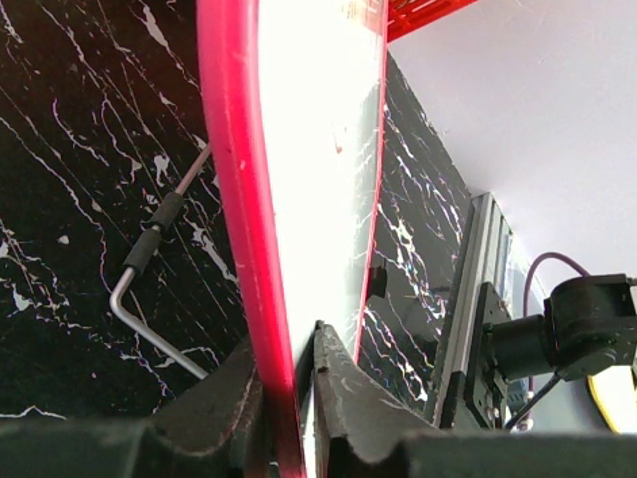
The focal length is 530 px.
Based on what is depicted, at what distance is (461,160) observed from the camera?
2.581 feet

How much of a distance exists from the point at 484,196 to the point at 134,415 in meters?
0.665

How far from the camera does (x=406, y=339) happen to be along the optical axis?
0.460m

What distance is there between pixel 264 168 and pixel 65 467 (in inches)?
1.86

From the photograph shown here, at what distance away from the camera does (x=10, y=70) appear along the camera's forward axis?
0.247 m

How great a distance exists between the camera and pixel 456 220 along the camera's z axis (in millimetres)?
668

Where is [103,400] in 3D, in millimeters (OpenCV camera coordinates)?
(-95, 72, 225)

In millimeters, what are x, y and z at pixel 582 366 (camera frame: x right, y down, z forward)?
(252, 123, 505)

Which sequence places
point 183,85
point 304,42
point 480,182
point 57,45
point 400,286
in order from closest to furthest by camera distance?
point 304,42, point 57,45, point 183,85, point 400,286, point 480,182

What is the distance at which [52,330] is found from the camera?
21.9cm

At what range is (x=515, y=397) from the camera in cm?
60.8

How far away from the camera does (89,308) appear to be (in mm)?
236

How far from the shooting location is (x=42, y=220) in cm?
23.3

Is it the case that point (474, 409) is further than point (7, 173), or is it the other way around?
point (474, 409)

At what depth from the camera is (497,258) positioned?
0.714m

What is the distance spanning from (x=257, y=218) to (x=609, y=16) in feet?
2.345

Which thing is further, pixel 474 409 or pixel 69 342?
pixel 474 409

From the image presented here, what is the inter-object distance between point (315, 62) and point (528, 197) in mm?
736

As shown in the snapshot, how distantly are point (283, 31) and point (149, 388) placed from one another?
0.664ft

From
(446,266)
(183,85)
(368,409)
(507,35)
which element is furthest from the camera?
(507,35)

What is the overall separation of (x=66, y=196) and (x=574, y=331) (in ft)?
1.486

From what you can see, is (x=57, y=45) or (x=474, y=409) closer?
(x=57, y=45)

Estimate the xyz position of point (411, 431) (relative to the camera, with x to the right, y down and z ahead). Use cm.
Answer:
(1.4, 2.9, 7.7)
